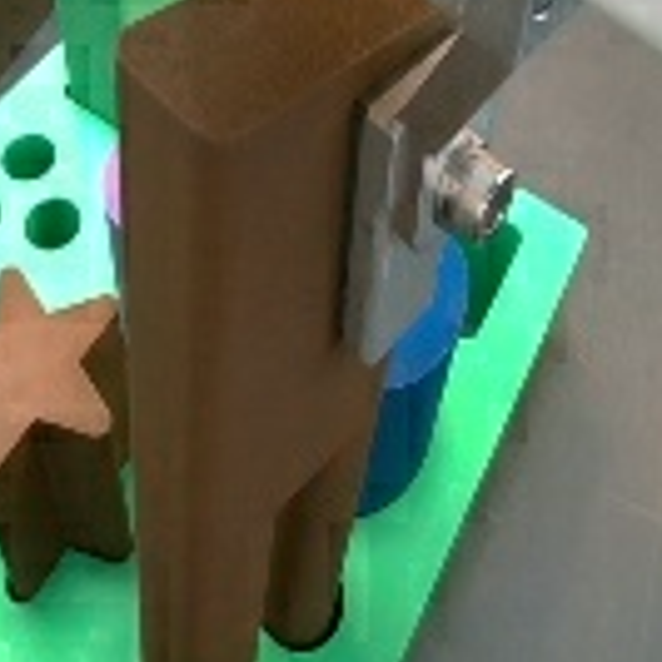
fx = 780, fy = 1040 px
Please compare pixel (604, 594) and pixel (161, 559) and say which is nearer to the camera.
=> pixel (161, 559)
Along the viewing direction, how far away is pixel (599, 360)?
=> 352 mm
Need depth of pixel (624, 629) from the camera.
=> 289 mm
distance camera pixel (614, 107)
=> 442 mm
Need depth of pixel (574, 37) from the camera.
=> 470 mm
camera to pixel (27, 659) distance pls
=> 212 mm
